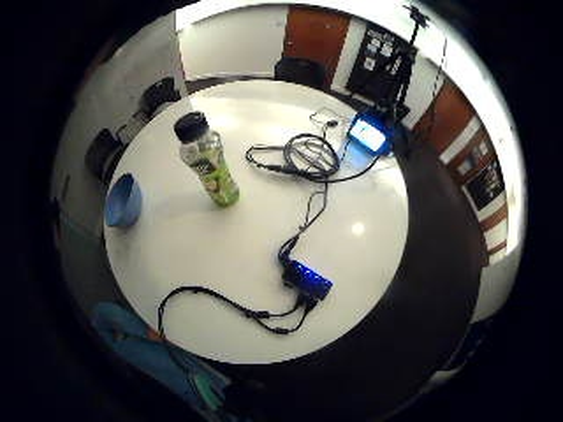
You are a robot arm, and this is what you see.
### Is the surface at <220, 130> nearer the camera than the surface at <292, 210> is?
no

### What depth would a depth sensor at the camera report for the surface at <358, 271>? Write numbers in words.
two hundred twenty-eight millimetres

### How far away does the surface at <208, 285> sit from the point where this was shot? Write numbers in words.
two hundred five millimetres

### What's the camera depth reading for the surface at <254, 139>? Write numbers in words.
three hundred seventy-four millimetres

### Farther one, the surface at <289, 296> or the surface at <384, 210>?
the surface at <384, 210>

